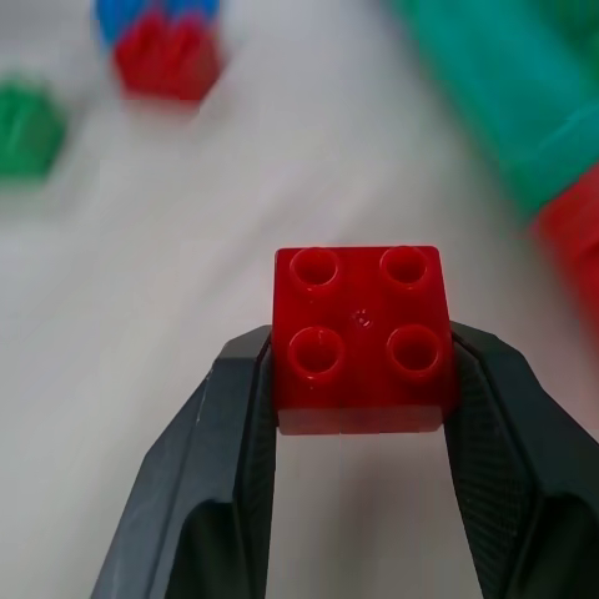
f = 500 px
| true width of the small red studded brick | 1.2 inches |
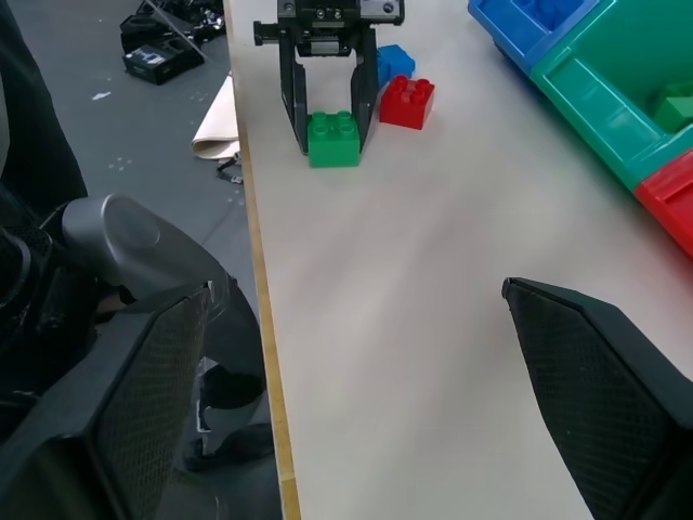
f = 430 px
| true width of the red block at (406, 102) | 1.3 inches |
